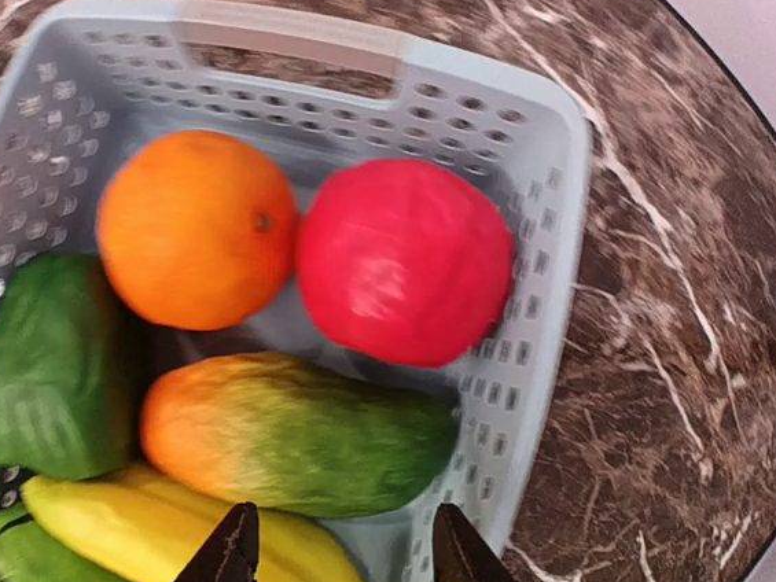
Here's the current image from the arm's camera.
Drag the orange ball at (197, 217) horizontally toward the nearest side edge of the frame. Which of its sides is at the back, right or left?

right

Which way would a fan aimed from the orange ball at (197, 217) at the red ball at (404, 253) push the air, left or right as seen by the camera?

right

